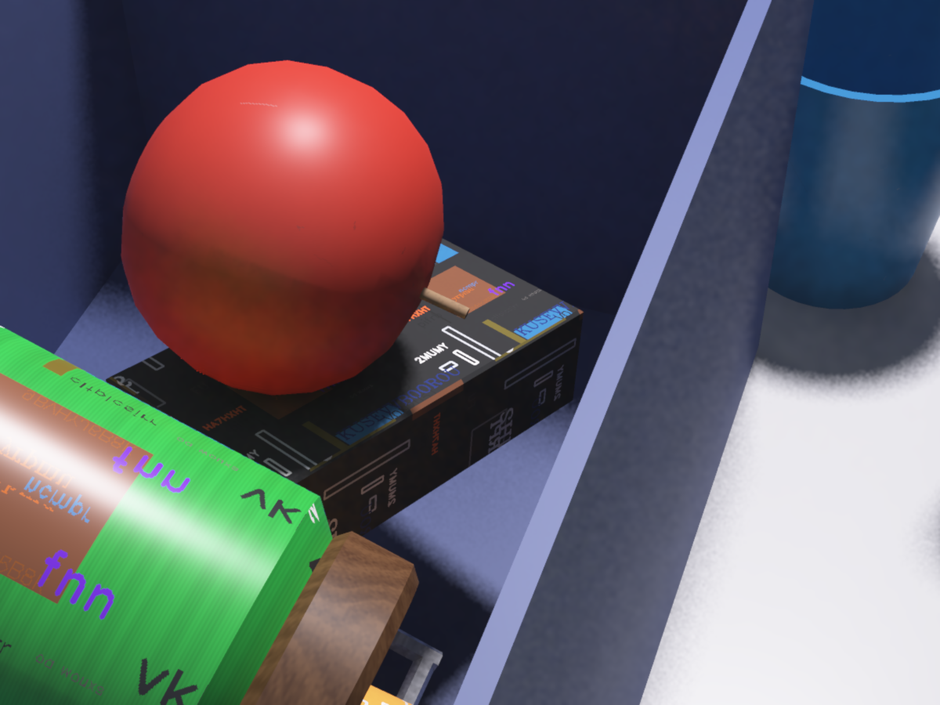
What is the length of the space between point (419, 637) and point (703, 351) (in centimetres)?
11.5

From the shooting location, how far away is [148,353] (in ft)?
1.67

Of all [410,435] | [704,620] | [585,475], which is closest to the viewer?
[585,475]

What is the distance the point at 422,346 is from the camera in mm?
380

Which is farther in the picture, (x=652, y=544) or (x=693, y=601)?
(x=693, y=601)

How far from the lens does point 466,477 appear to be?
0.47 m

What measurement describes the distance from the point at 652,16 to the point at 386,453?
147 mm

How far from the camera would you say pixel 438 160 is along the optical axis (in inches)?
19.64

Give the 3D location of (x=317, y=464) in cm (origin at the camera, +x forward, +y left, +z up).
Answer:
(34.3, 3.0, -2.2)

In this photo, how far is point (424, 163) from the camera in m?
0.34

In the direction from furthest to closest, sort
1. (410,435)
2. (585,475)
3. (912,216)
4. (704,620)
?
(912,216), (704,620), (410,435), (585,475)

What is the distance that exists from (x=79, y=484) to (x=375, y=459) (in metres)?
0.12

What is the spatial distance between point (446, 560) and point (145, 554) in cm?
22.0

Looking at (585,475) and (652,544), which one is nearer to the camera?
(585,475)

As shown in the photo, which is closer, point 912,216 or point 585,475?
point 585,475

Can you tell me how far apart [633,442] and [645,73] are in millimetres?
173

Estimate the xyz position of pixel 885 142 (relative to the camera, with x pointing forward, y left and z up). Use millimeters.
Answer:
(464, -112, 57)

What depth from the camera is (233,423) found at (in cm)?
35.2

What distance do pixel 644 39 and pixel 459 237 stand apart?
0.326 feet

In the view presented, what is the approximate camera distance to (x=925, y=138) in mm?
465

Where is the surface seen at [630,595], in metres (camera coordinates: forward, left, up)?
(0.356, -0.033, -0.050)

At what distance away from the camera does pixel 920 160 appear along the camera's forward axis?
18.59 inches

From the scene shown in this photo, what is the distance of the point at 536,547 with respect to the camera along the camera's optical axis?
0.25 metres
